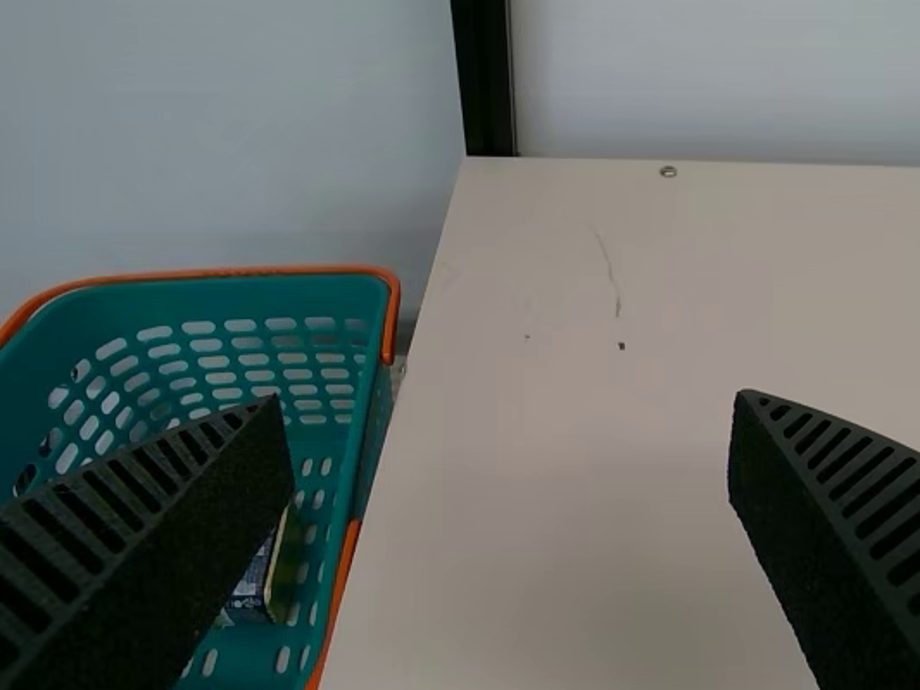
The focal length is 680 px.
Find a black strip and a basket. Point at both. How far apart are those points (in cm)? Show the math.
Black strip: pixel (492, 43), depth ≈ 50.1 cm
Basket: pixel (113, 361), depth ≈ 54.5 cm
Gap across the image ≈ 39.2 cm
Depth gap = 54.5 - 50.1 = 4.4 cm
Straight-line distance = √(gap across the image² + depth gap²) = √(39.2² + 4.4²) = 39.4 cm
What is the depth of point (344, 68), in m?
0.558
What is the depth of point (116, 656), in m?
0.082
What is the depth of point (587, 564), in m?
0.313
